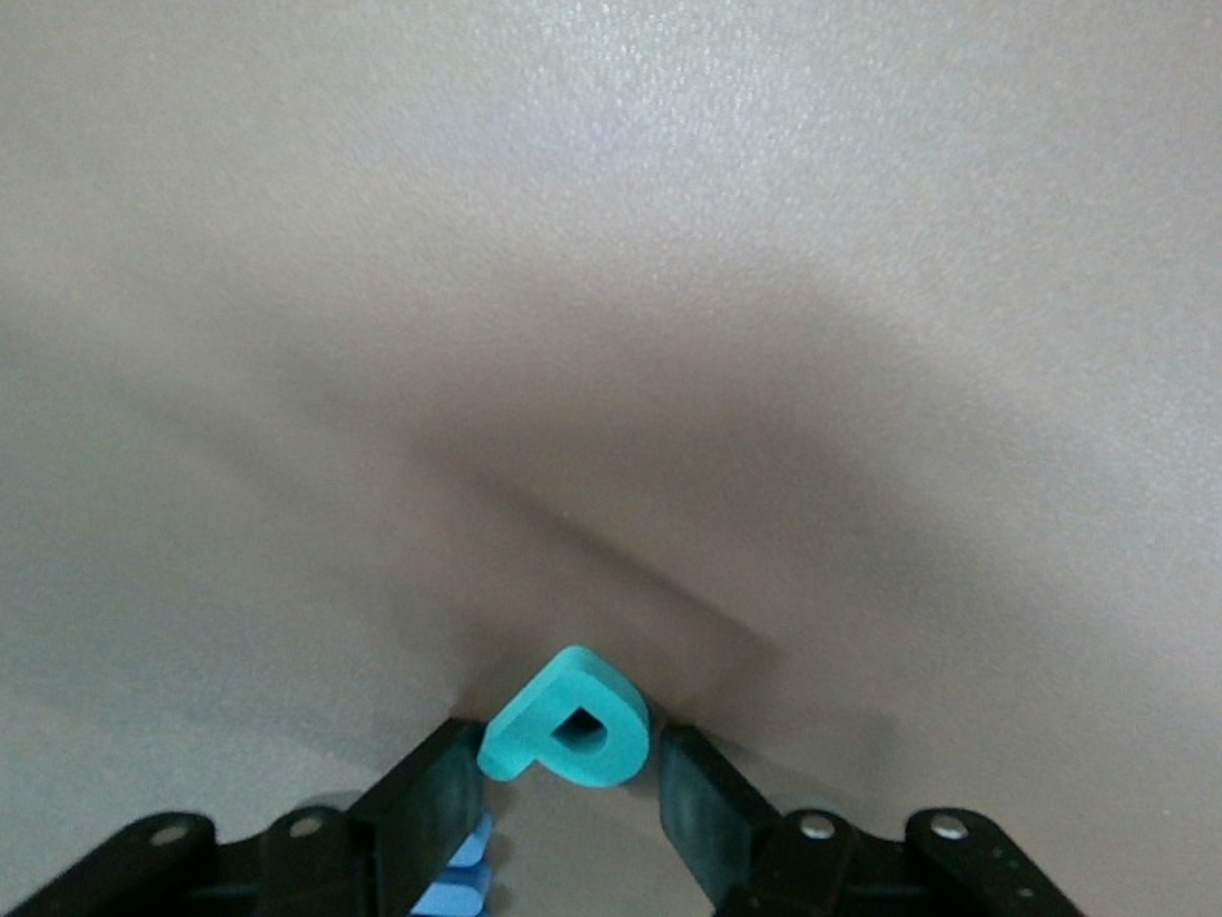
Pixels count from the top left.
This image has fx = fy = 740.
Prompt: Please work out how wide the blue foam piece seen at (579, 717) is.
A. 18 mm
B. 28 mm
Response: B.

